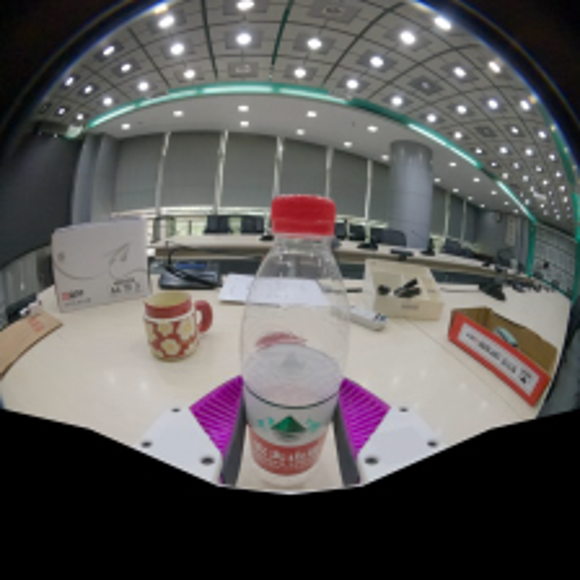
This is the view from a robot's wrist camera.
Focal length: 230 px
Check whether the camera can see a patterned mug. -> Yes
